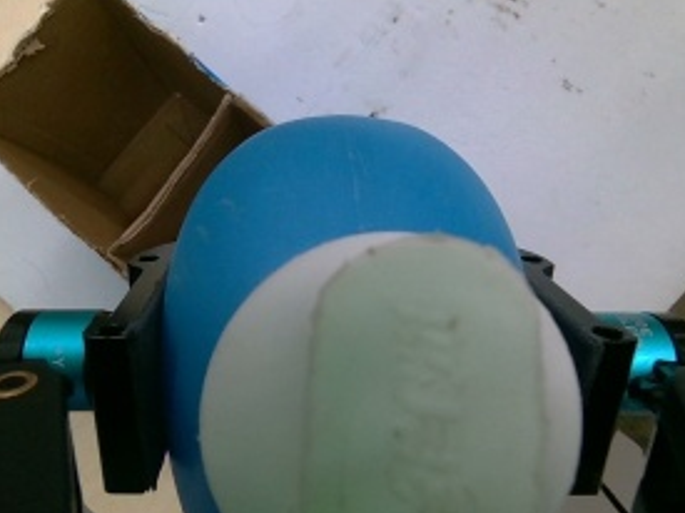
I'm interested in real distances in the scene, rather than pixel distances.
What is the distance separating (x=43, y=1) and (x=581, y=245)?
0.467 meters

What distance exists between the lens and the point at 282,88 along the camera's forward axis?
0.413m

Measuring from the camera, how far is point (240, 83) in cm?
41.2

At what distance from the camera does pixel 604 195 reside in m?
0.418

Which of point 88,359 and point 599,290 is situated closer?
point 88,359

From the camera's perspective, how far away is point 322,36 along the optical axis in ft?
1.363

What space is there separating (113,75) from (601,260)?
0.363 meters

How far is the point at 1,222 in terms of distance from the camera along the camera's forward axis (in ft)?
1.311

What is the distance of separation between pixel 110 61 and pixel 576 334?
1.033 feet

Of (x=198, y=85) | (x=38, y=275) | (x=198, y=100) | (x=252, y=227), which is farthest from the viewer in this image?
(x=38, y=275)

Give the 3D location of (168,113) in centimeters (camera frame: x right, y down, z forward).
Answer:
(-13.3, -10.9, 40.1)

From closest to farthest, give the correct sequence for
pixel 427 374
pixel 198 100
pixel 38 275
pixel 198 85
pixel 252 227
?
pixel 427 374 < pixel 252 227 < pixel 198 85 < pixel 198 100 < pixel 38 275

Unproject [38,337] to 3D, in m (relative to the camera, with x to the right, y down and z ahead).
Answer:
(-0.046, 0.012, 0.077)

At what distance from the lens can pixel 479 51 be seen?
41.9cm

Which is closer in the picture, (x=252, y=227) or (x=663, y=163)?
(x=252, y=227)

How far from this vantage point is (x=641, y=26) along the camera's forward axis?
424 mm

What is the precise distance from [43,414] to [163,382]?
0.026 m

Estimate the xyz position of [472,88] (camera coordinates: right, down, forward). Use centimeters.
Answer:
(9.5, -12.5, 41.8)

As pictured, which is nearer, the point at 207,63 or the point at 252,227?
the point at 252,227

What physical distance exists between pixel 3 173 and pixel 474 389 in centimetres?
45.3

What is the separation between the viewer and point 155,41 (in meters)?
0.273

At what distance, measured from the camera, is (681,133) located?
1.382ft

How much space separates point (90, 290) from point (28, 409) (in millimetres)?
372
